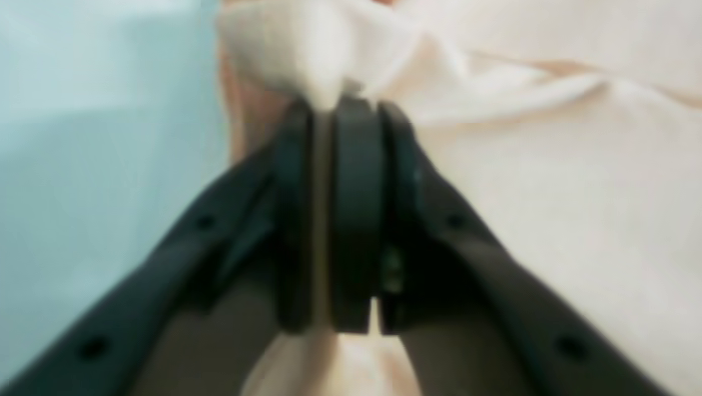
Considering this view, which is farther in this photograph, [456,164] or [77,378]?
[456,164]

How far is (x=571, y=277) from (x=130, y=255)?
118 mm

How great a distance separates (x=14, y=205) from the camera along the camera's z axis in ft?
0.43

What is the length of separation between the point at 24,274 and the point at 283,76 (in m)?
0.08

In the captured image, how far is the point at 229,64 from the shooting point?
0.395 ft

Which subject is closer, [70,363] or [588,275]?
[70,363]

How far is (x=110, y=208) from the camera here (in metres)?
0.13

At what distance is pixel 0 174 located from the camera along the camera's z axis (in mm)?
128

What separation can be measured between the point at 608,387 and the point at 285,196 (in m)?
0.06

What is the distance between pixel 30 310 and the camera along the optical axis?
136 millimetres

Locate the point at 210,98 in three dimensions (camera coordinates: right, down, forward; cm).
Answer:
(-3.3, -2.3, 12.4)

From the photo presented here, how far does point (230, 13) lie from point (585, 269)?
117 mm

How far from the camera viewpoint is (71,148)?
4.98 inches

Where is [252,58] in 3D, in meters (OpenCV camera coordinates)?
(-0.022, -0.031, 0.118)

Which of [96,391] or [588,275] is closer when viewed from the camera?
[96,391]

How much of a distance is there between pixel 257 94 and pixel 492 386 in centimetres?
7.9

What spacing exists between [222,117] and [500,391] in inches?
3.36

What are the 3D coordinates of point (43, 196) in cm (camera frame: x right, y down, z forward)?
(-7.4, 0.0, 12.9)

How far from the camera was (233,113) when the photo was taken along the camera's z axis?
12.4cm

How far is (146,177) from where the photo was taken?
0.419 ft

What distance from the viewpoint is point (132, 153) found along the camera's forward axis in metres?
0.13
